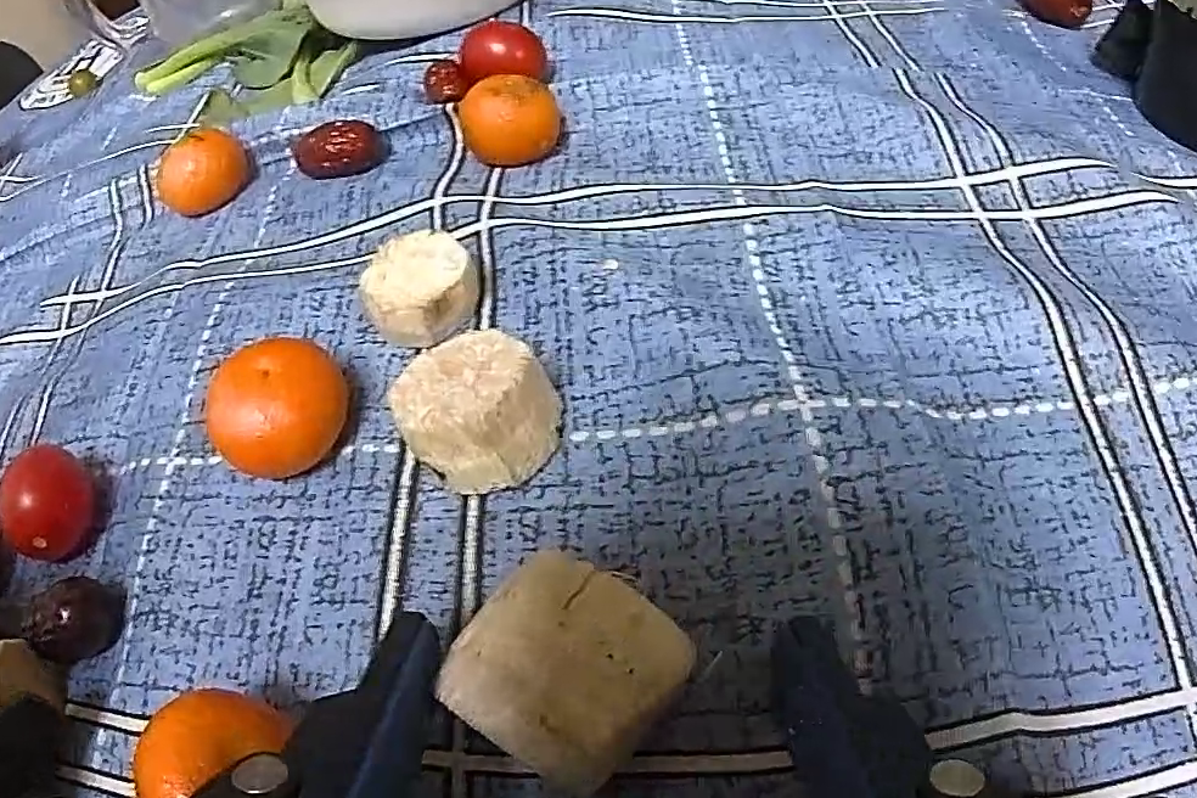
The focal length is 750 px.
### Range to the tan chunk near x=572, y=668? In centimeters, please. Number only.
10.1

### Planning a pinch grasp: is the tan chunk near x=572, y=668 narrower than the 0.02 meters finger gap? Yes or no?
no

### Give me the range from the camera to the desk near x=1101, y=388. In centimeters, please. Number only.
14.5

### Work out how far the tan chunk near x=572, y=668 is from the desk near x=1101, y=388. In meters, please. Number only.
0.134

